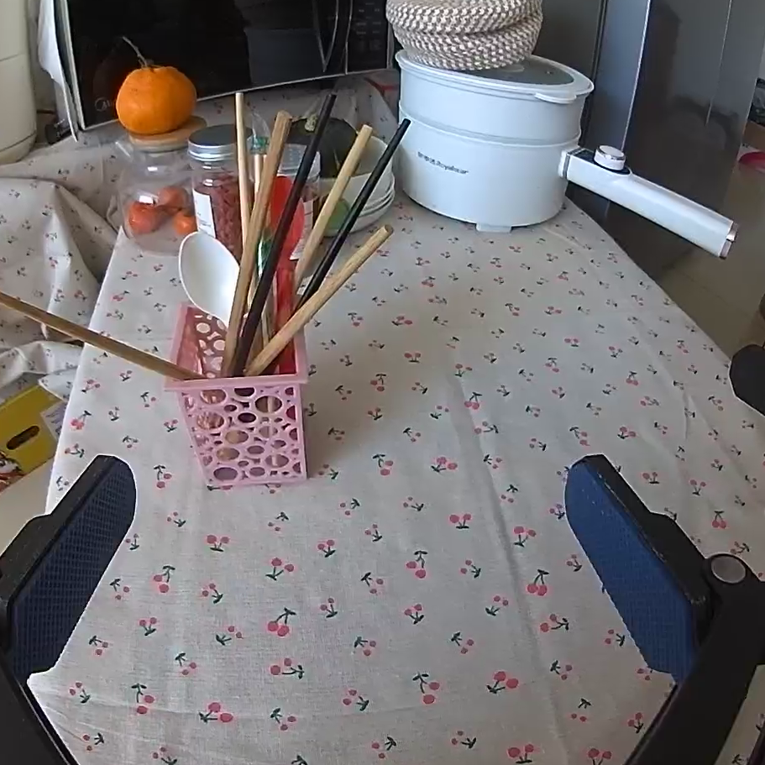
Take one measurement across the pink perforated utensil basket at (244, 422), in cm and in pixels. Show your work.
Real size ≈ 6.8 cm
Opposite edges: (177, 396), (301, 397)
Size in pixels = sqrt((301 - 177)^2 + (397 - 396)^2) = 124 px
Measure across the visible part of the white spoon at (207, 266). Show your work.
Real size ≈ 4.2 cm
Opposite edges: (197, 307), (214, 239)
Size in pixels = sqrt((214 - 197)^2 + (307 - 239)^2) = 70 px
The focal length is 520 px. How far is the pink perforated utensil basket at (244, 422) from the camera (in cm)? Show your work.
Distance = focal length * real size / size in pixels = 520 * 6.8 / 124 = 28.5 cm
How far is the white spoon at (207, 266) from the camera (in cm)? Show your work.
Distance = focal length * real size / size in pixels = 520 * 4.2 / 70 = 31.2 cm
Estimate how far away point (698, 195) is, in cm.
100.1
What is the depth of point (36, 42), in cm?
53.1
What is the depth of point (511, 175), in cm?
53.0
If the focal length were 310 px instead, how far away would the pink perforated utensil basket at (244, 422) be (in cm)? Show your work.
Distance = focal length * real size / size in pixels = 310 * 6.8 / 124 = 17.0 cm
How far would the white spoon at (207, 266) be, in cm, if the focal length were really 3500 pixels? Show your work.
Distance = focal length * real size / size in pixels = 3500 * 4.2 / 70 = 210.0 cm
